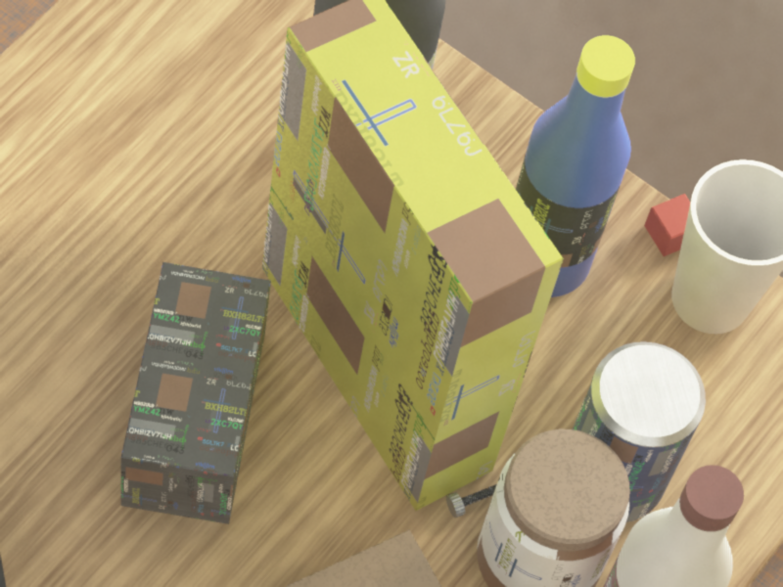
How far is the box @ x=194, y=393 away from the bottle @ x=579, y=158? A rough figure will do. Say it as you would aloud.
twenty-six centimetres
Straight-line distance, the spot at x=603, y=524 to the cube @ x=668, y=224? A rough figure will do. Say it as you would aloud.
twenty-seven centimetres
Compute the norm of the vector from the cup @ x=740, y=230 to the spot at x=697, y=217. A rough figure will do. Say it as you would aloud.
eight centimetres
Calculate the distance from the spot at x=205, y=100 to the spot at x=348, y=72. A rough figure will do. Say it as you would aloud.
thirty-two centimetres
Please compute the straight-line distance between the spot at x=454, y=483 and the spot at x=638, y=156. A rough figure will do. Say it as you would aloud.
seventy-nine centimetres
